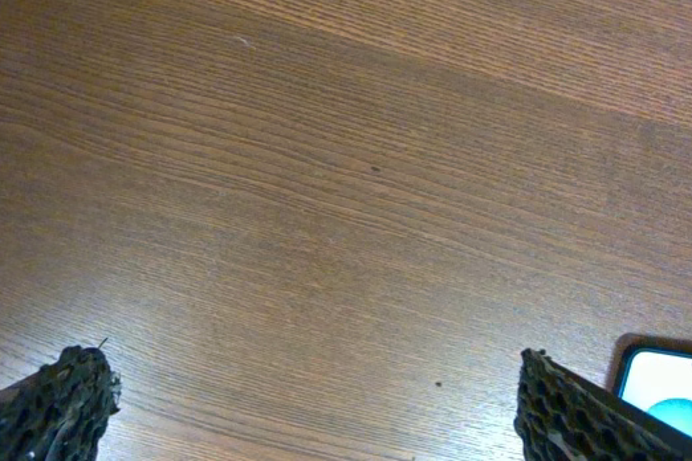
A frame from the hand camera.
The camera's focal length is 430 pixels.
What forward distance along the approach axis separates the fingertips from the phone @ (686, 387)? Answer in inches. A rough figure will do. 5 in
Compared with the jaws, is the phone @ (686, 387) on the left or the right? right
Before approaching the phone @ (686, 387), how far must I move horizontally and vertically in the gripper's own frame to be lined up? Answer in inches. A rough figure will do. right: 9 in, down: 5 in
